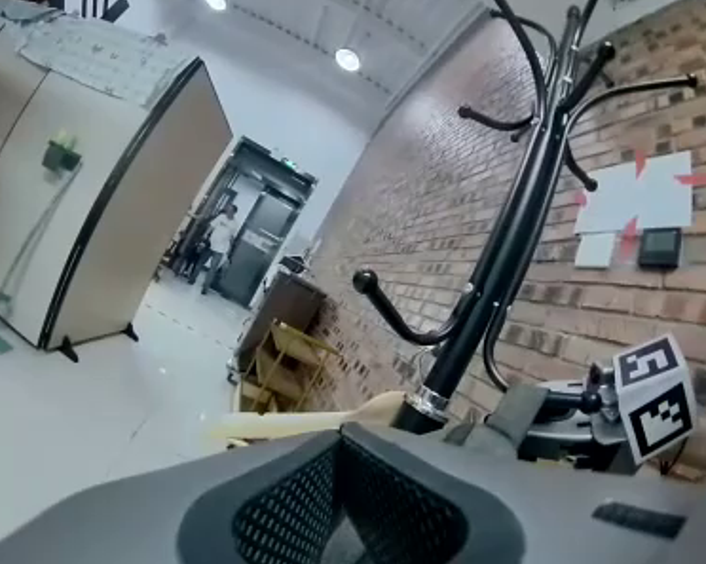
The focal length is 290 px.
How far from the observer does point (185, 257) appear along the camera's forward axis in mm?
4458

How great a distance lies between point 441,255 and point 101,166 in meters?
1.664

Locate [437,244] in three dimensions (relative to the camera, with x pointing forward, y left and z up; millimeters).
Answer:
(1287, -387, 175)

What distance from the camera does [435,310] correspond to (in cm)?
105.8

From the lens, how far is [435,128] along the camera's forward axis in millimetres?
2160

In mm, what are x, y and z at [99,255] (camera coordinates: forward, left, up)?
(1207, 1345, 153)

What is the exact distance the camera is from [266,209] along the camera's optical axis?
5.081m

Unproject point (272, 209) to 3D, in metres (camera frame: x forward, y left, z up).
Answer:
(5.111, 1.487, 1.352)

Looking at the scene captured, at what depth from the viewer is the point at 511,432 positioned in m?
0.193

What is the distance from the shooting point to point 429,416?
26.8 centimetres

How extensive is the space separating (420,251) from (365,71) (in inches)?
211.00

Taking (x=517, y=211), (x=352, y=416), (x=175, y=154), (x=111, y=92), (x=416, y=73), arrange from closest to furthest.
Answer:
(x=517, y=211) → (x=352, y=416) → (x=111, y=92) → (x=175, y=154) → (x=416, y=73)

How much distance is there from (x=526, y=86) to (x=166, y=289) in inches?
168.04

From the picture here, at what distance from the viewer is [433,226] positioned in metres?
1.396

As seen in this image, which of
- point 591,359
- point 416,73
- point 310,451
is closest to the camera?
point 310,451

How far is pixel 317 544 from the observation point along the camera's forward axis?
79 millimetres

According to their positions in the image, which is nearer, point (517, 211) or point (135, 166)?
point (517, 211)

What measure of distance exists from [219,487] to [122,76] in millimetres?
1873

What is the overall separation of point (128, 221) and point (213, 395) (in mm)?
1296

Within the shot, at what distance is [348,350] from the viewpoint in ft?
5.044

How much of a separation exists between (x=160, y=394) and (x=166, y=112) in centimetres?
159.0

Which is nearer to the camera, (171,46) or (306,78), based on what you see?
(171,46)

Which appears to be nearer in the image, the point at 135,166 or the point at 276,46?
the point at 135,166
